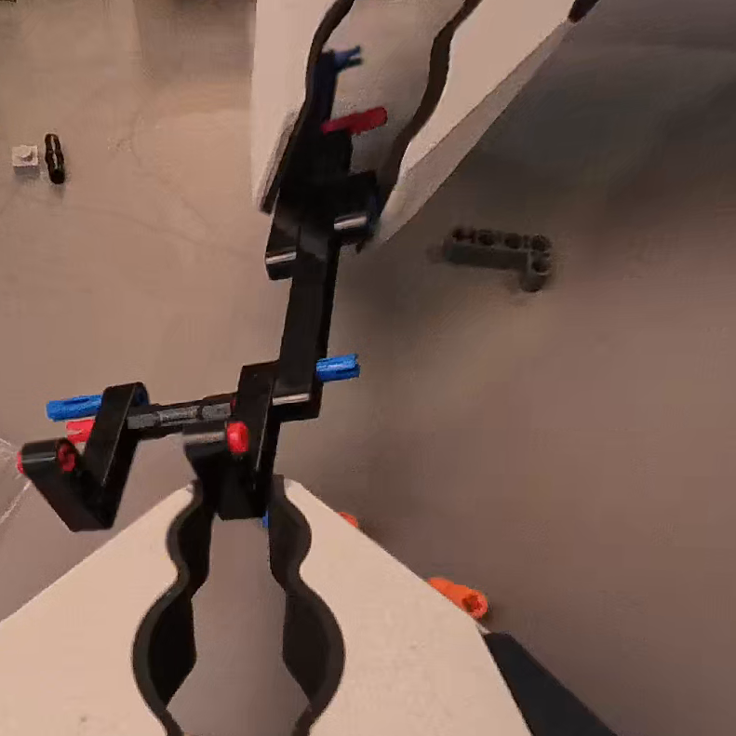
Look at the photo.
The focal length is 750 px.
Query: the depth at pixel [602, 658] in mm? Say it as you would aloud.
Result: One hundred ninety-one millimetres
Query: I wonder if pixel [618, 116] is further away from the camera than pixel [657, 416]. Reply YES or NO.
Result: YES
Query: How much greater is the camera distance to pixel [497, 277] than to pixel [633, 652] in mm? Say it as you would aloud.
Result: Sixty-four millimetres
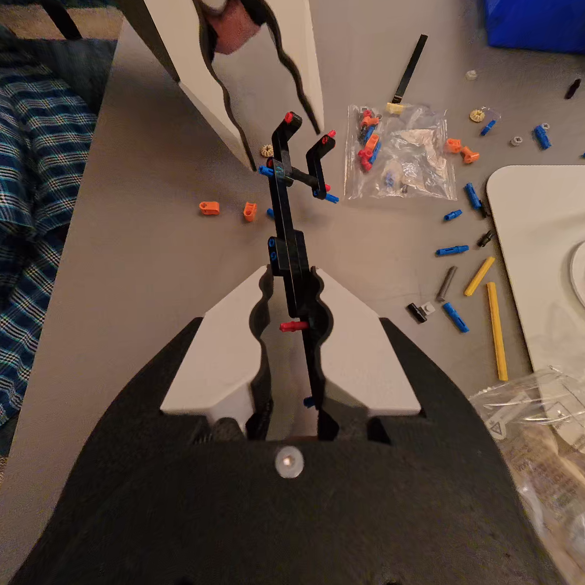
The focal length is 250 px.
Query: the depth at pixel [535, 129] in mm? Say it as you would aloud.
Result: Two hundred thirty-three millimetres
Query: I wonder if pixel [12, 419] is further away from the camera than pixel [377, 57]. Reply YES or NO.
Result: NO
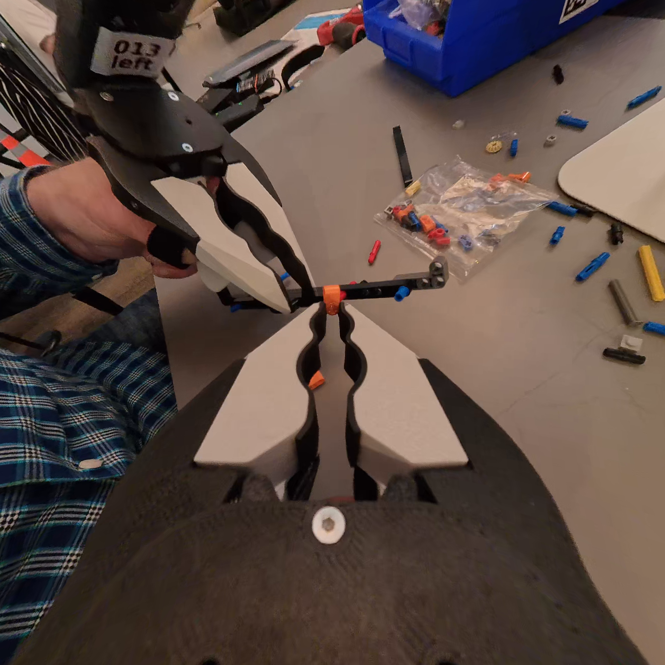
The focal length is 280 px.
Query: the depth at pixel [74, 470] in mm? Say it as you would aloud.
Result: One hundred fifty-two millimetres
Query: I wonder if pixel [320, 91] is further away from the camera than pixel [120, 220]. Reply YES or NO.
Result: YES
